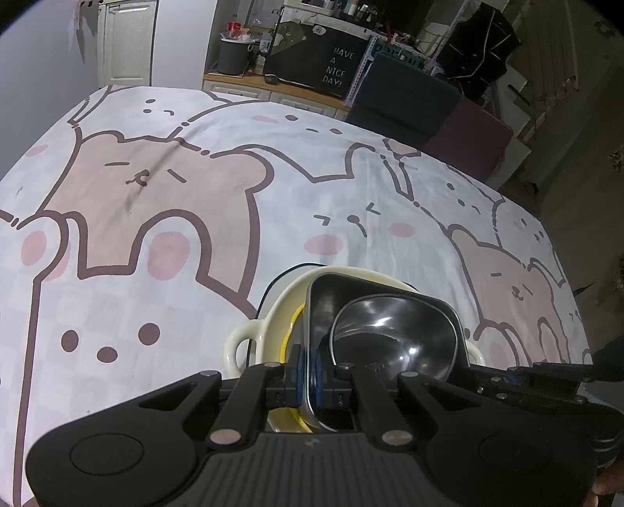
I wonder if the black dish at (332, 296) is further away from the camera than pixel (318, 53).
no
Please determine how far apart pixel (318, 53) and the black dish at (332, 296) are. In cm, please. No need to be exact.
~203 cm
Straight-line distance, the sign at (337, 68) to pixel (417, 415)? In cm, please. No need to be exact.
~214 cm
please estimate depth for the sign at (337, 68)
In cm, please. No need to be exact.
~158 cm
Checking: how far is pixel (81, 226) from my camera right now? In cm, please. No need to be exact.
~25 cm
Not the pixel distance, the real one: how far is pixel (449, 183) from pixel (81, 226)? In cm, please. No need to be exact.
~64 cm
